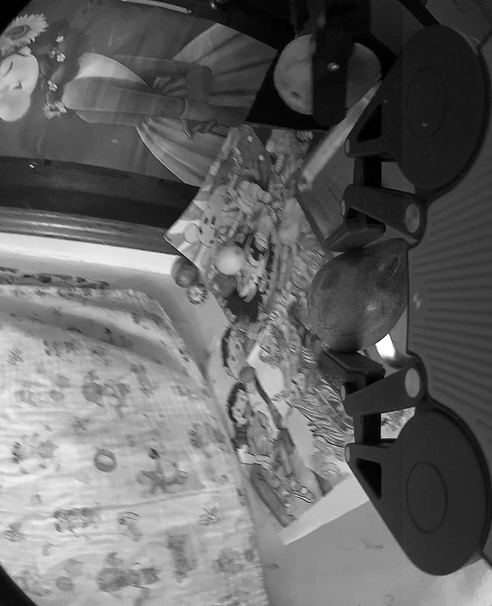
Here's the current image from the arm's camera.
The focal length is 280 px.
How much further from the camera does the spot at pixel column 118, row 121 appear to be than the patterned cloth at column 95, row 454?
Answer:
36.1cm.
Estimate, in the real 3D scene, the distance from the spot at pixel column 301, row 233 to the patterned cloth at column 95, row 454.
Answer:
43.1cm.
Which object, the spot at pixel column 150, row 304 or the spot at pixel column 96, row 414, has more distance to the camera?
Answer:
The spot at pixel column 150, row 304.
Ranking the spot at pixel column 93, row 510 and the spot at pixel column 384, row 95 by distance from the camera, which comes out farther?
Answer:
The spot at pixel column 93, row 510.
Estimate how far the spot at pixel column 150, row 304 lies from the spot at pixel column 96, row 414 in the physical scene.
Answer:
32.9cm.
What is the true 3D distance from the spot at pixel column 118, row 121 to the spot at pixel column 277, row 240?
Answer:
70.6cm.
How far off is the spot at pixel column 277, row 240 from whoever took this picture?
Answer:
43.0cm.
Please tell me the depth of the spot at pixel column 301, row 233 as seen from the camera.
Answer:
38.1cm.
